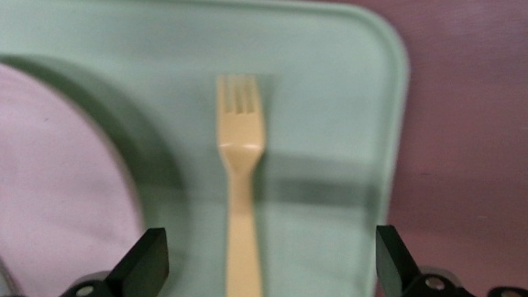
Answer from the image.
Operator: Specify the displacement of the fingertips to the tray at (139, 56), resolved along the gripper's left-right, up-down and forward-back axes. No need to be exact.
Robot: Left 8 cm; up 8 cm; forward 5 cm.
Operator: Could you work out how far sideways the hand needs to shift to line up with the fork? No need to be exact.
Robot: Left 2 cm.
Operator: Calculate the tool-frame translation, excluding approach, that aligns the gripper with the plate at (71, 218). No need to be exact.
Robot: Left 13 cm; down 2 cm.
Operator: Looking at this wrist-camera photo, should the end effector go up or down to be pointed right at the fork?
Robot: Up.
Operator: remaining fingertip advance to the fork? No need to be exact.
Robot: 4 cm.
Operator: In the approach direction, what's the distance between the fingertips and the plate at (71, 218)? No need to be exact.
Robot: 6 cm.
